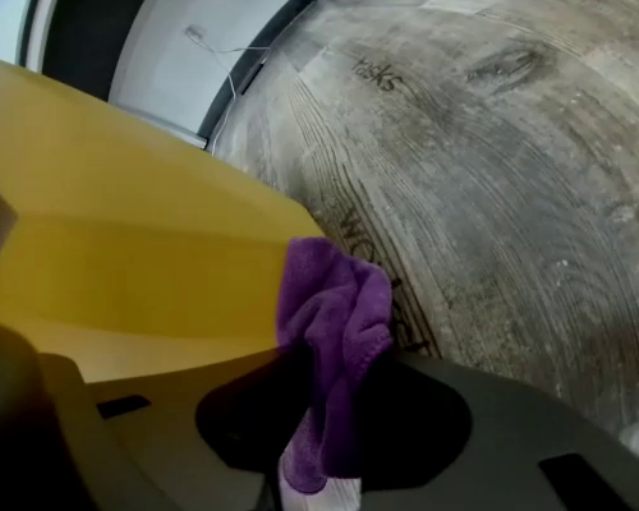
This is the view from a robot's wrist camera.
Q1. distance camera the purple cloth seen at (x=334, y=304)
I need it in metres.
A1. about 0.102 metres

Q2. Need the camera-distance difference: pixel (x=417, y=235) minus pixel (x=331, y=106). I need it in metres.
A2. about -0.086 metres

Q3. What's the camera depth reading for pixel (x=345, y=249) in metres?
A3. about 0.151 metres

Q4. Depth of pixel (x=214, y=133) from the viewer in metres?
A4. about 0.983 metres

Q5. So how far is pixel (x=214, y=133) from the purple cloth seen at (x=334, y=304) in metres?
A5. about 1.329 metres

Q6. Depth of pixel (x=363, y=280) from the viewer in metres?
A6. about 0.112 metres

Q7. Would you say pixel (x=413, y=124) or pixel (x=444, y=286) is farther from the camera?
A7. pixel (x=413, y=124)

